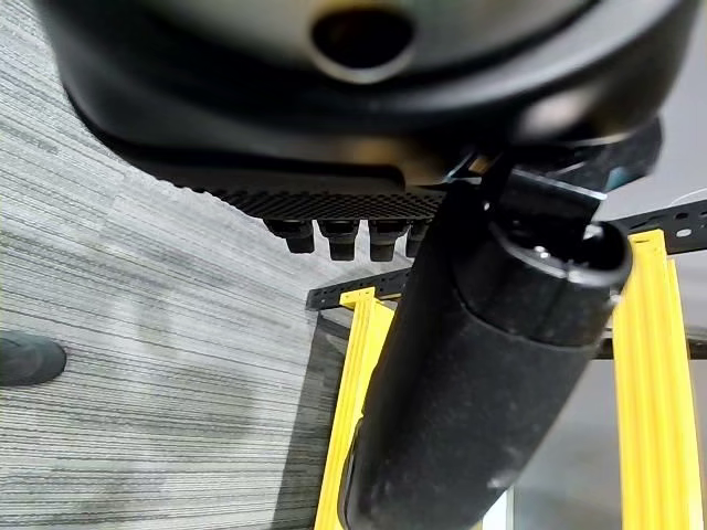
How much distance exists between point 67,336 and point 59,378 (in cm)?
5.8

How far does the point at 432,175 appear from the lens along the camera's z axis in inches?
2.43

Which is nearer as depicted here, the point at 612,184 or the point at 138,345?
the point at 612,184

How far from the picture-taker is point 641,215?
34.7 cm

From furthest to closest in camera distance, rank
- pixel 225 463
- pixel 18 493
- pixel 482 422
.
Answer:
pixel 225 463 → pixel 18 493 → pixel 482 422

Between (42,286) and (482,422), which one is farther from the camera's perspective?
(42,286)

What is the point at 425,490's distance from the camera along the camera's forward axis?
0.230 ft

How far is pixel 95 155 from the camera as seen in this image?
1.665ft

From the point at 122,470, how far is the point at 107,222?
1.225 feet

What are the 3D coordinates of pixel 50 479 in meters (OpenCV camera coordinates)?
(-0.431, 0.273, 0.441)

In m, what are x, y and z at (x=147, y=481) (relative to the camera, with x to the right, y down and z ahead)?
(-0.343, 0.315, 0.514)

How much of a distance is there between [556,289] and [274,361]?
0.666 m

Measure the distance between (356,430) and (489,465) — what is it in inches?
1.30

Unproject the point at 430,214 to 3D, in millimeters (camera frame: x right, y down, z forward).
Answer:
(16, -17, 89)

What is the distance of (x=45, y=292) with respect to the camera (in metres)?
0.457

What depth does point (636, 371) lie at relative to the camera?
0.299 meters

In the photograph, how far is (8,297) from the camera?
0.431m

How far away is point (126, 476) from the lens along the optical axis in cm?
49.7

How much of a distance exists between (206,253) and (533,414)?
2.050 ft

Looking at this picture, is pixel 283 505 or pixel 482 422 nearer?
pixel 482 422

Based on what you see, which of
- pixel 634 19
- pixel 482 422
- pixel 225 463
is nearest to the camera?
pixel 634 19

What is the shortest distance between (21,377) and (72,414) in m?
0.086

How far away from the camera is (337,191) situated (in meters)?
0.072
